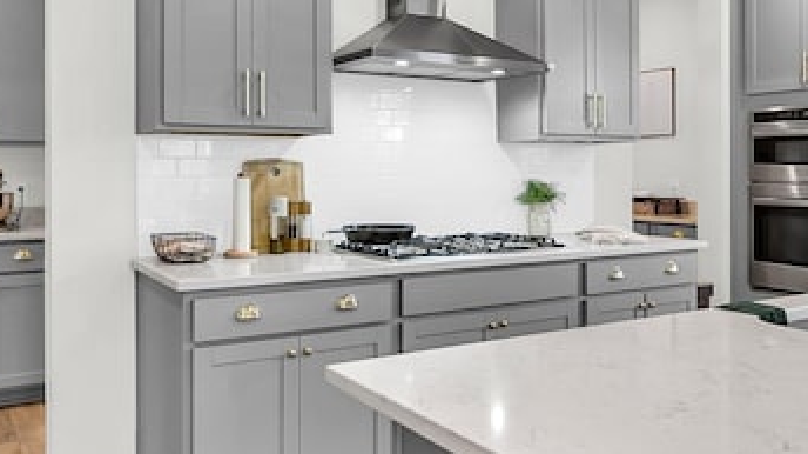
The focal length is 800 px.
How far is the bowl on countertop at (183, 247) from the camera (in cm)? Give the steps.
Edges: (151, 247), (217, 247)
Physical size: about 23.9 cm
Apparent size = 217 - 151 = 66 px
Depth = focal length * physical size / apparent size = 800 * 23.9 / 66 = 289.7 cm
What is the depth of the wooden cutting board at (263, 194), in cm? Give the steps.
Edges: (272, 158), (272, 252)
Physical size: about 39.4 cm
Apparent size = 252 - 158 = 94 px
Depth = focal length * physical size / apparent size = 800 * 39.4 / 94 = 335.3 cm
